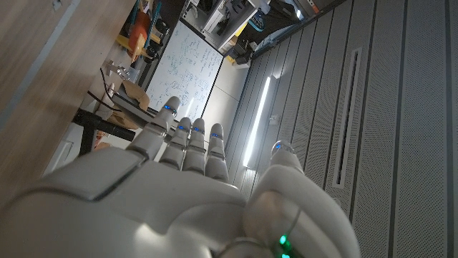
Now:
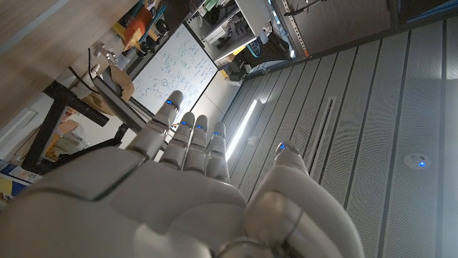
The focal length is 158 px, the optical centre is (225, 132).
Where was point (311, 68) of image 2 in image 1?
[324, 24]
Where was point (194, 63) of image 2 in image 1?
[198, 57]
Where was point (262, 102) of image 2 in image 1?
[277, 77]
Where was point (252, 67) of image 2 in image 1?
[257, 43]
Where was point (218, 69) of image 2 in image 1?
[223, 56]
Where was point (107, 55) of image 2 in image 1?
[118, 71]
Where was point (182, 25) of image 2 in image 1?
[178, 22]
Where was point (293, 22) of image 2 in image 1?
out of view
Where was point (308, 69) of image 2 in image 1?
[320, 26]
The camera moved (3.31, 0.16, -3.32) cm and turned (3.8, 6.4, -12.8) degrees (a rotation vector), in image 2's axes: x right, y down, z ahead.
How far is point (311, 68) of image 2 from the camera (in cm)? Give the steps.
Match in image 1: (324, 24)
Lens distortion: small, but non-square pixels can throw off triangulation
Estimated depth: about 213.9 cm
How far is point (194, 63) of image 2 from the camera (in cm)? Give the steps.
Match in image 1: (198, 57)
Lens distortion: small, but non-square pixels can throw off triangulation
Estimated depth: about 223.1 cm
